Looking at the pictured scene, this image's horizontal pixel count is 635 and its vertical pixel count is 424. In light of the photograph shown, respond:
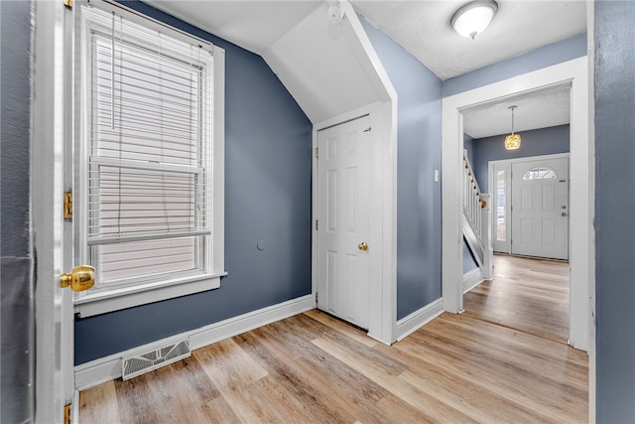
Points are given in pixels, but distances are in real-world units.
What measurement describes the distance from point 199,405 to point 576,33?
3817mm

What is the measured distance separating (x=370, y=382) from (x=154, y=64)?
263 cm

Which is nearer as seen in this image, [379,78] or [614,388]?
[614,388]

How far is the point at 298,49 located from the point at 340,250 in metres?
1.81

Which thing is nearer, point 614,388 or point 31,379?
point 31,379

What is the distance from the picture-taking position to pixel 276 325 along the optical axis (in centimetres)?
239

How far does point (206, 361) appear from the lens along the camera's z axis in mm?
1849

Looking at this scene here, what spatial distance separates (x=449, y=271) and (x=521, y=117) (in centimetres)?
369

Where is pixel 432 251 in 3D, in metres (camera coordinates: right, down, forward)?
(1.20, 0.42, 2.72)

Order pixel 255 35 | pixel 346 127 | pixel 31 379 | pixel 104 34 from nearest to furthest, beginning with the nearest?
1. pixel 31 379
2. pixel 104 34
3. pixel 255 35
4. pixel 346 127

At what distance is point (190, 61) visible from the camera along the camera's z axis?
6.47ft

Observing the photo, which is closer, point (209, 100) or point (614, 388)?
point (614, 388)

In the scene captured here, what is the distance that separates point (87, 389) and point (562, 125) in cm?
756

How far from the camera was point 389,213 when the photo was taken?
215 cm

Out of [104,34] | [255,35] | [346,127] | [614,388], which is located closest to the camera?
[614,388]

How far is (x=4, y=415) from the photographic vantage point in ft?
1.21

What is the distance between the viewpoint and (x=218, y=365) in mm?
1807

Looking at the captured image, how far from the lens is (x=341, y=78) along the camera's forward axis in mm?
2168

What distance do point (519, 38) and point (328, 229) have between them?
2.34 metres

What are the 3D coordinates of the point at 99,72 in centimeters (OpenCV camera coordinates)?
(-136, -87, 162)

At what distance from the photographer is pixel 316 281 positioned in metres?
2.78

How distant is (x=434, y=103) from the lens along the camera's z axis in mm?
2771

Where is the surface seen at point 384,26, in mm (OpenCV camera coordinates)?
(546, -1512, 2111)
